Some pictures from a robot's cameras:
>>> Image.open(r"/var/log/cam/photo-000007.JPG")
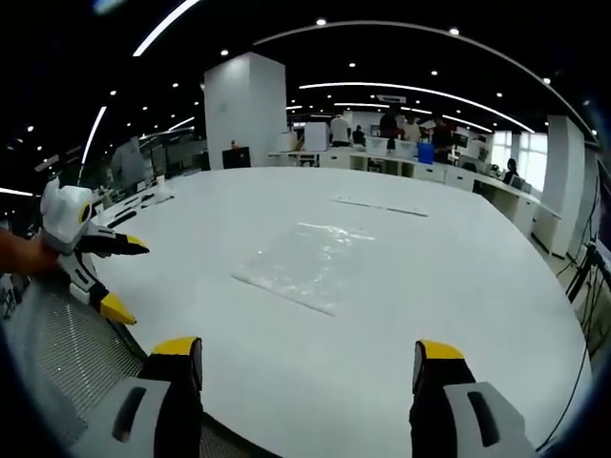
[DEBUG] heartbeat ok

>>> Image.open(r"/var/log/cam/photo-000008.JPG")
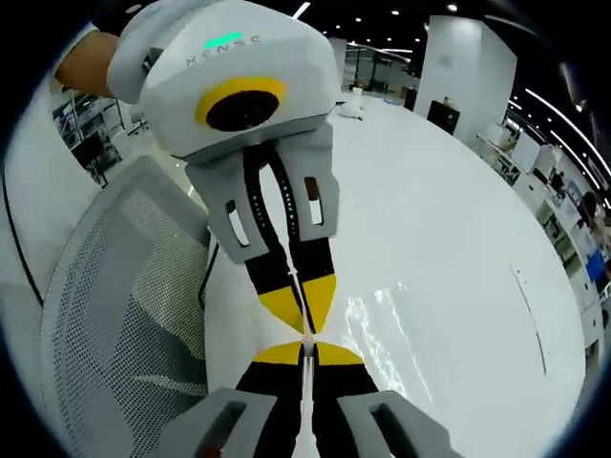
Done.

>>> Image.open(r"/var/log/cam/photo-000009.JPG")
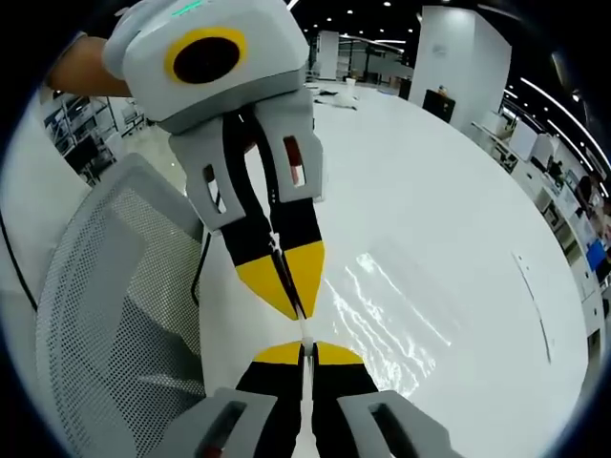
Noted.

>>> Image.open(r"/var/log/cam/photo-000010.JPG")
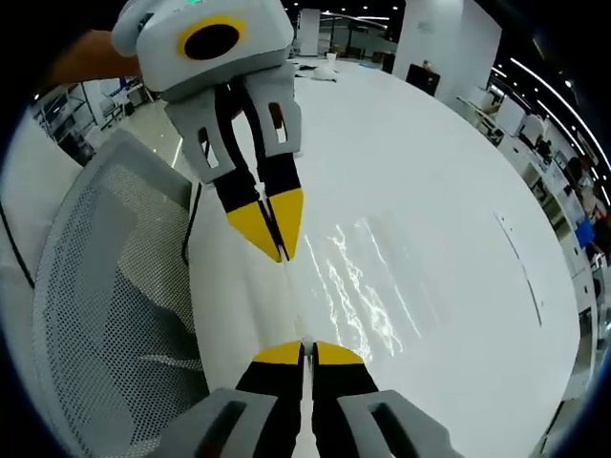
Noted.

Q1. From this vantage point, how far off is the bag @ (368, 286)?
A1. Roughly 8.4 inches from the viewpoint.

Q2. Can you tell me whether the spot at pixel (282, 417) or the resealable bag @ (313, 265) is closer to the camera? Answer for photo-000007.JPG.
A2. The spot at pixel (282, 417) is closer.

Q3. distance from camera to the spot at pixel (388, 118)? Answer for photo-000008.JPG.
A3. 31.6 inches from the camera.

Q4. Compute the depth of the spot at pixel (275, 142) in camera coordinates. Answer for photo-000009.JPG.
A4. The camera is 3.6 inches from the spot at pixel (275, 142).

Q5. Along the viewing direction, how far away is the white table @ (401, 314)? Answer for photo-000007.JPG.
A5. That's 8.7 inches.

